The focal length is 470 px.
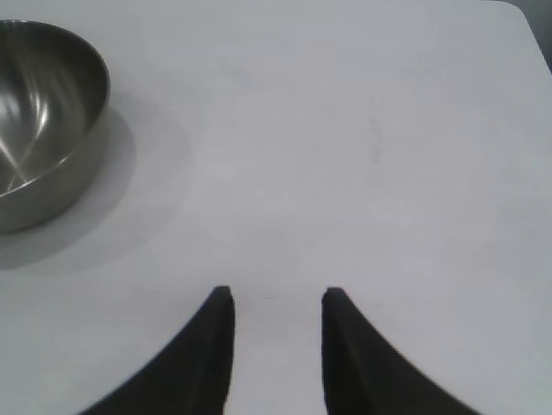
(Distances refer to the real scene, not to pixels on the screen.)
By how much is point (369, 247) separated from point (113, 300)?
20.2 cm

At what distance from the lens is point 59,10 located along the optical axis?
57.3 centimetres

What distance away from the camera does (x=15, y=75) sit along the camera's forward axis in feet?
1.487

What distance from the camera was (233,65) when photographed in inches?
20.25

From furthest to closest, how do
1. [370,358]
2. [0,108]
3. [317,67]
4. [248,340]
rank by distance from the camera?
1. [317,67]
2. [0,108]
3. [248,340]
4. [370,358]

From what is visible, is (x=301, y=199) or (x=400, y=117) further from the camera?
(x=400, y=117)

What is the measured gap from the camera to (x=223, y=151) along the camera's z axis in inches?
17.36

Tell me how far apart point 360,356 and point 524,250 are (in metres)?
0.346

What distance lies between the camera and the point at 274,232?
38.9 cm

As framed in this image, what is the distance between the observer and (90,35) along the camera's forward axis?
544 mm

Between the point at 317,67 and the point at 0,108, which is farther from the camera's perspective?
the point at 317,67

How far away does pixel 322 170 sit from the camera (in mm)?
427

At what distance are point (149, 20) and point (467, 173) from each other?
402 millimetres

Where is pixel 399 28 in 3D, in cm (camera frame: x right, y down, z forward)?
(14.6, -21.2, 55.5)

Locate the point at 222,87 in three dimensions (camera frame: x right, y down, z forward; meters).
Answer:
(-0.057, -0.127, 0.493)

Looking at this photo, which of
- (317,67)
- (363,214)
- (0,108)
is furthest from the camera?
(317,67)

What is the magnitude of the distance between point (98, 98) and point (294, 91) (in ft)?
0.633

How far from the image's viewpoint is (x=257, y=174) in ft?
1.394

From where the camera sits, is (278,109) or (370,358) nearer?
(370,358)

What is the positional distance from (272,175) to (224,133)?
0.232ft

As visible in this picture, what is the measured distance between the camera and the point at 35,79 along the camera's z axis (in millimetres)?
456

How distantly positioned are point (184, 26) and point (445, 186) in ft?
1.157

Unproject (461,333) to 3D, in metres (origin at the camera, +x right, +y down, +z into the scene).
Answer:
(0.133, 0.090, 0.340)
